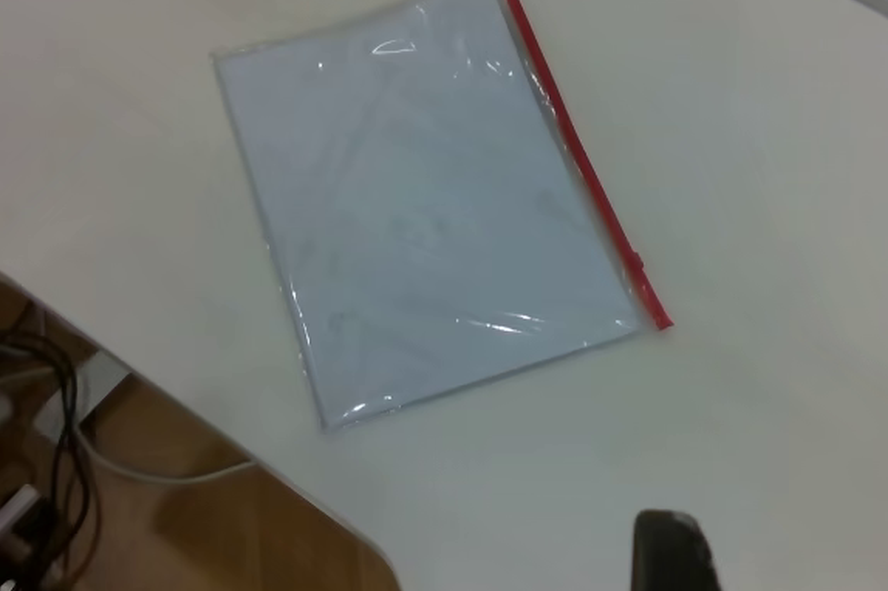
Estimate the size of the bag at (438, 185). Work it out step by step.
True span ≈ 23.2 cm
Edge pixels: (266, 237), (580, 143)
Apparent span = √((580 − 266)² + (237 − 143)²) = 328 px
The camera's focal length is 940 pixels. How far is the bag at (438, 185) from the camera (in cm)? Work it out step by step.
Distance from the camera = focal length × true span / apparent span = 940 × 23.2 / 328 = 66.5 cm
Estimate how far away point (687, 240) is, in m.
0.65
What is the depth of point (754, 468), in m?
0.58
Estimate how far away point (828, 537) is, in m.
0.56
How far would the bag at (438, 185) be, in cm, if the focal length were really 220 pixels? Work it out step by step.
Distance from the camera = focal length × true span / apparent span = 220 × 23.2 / 328 = 15.6 cm
